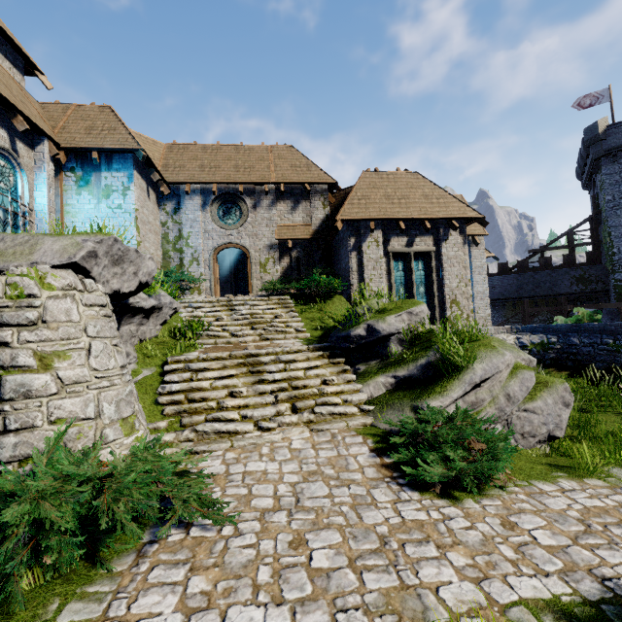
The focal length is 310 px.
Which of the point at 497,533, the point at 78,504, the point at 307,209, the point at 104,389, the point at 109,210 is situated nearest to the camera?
the point at 78,504

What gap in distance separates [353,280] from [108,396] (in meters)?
11.0

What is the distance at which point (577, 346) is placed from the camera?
1432 centimetres

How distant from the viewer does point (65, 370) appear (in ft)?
14.4

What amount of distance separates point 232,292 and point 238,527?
18.6 metres

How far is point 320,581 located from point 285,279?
1284 centimetres

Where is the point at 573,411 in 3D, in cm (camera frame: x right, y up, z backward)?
(866, -332, -1025)

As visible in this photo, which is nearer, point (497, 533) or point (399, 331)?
point (497, 533)

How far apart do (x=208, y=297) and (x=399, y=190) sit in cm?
1072

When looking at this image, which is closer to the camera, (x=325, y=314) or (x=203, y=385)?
(x=203, y=385)

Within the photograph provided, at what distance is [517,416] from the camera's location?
7270mm

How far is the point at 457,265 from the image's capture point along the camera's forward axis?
1467cm

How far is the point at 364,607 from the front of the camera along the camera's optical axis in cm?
285

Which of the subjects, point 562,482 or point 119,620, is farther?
point 562,482

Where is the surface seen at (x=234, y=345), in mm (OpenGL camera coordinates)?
(-2445, -1106, -9969)

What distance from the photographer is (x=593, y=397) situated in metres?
11.5

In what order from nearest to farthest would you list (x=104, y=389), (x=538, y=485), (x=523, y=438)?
(x=104, y=389)
(x=538, y=485)
(x=523, y=438)

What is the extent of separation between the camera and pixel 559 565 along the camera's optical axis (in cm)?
340

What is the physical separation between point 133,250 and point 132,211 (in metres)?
8.18

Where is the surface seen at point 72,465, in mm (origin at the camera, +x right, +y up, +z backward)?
(-2534, -1636, -3303)

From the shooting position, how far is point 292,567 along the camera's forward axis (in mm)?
3330

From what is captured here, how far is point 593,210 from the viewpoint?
34344 mm

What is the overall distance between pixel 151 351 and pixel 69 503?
615 cm
